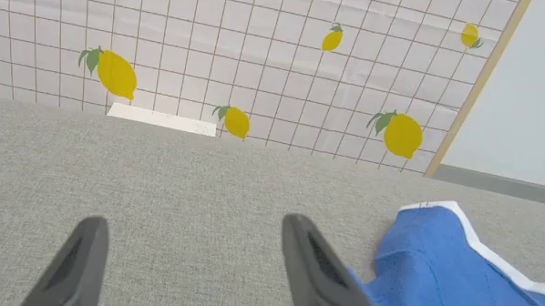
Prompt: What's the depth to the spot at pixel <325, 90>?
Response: 92.8 cm from the camera.

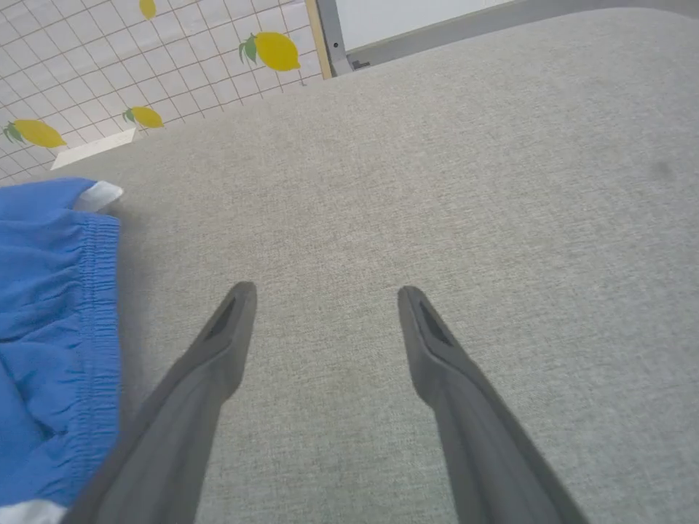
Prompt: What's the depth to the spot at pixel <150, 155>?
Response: 31.1 cm from the camera.

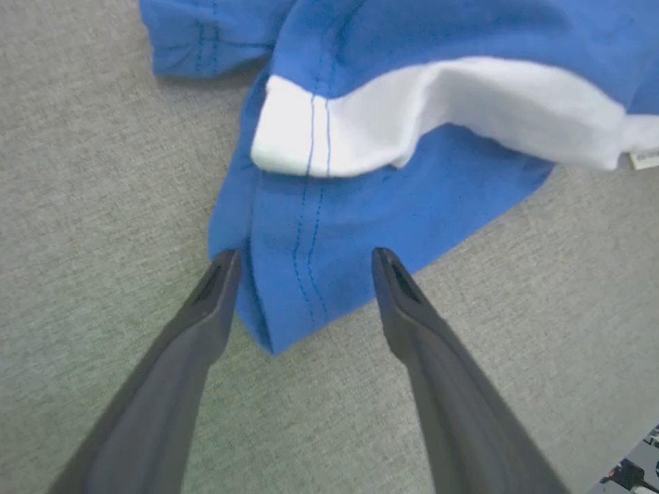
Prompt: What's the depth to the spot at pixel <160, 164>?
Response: 11.3 cm from the camera.

